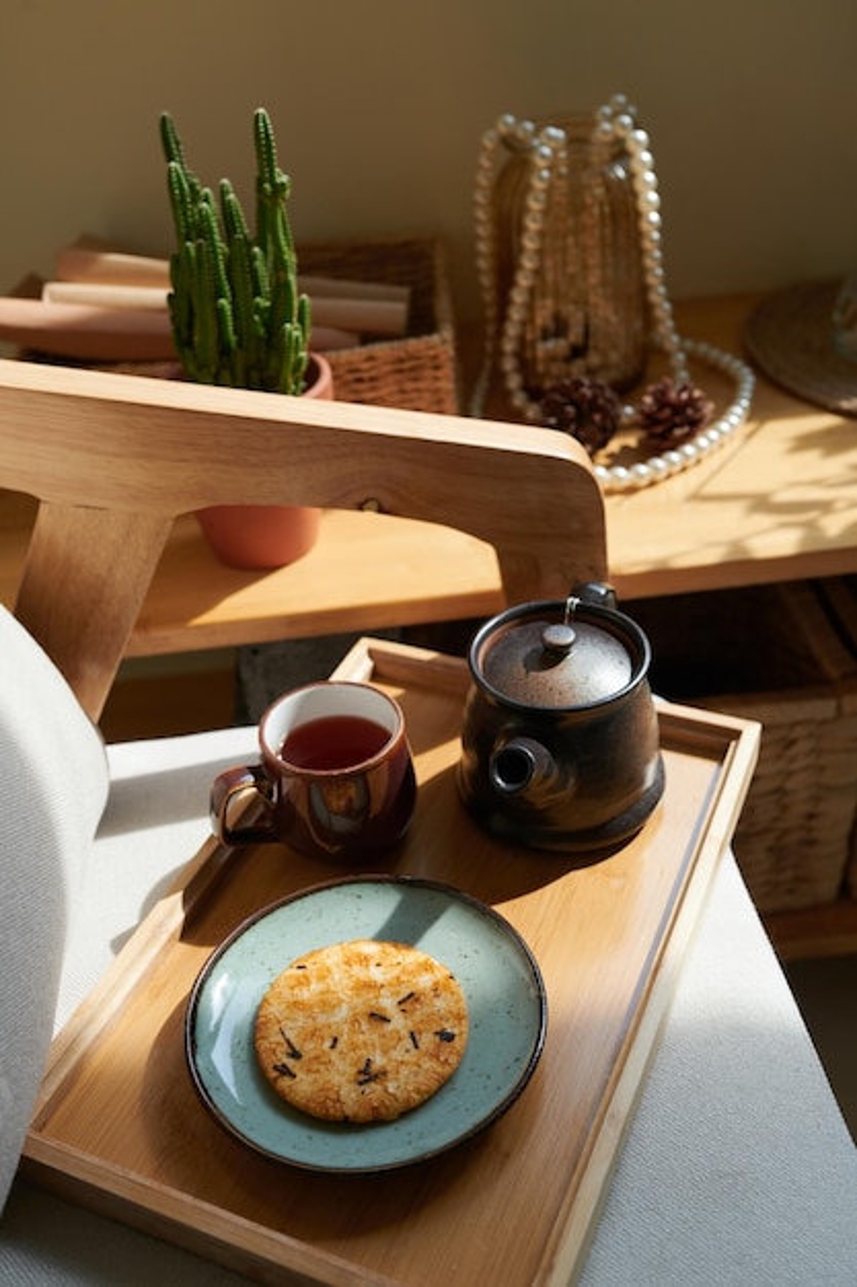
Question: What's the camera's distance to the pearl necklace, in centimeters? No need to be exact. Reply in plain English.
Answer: About 137 cm from the camera.

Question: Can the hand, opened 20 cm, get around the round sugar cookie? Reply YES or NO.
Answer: YES

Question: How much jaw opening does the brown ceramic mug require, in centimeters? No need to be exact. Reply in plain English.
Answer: Somewhere near 9 cm.

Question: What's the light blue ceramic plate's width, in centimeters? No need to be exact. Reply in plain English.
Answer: About 17 cm across.

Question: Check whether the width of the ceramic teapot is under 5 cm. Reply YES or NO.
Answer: NO

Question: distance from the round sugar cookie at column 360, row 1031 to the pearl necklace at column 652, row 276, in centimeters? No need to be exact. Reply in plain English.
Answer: About 69 cm, straight-line.

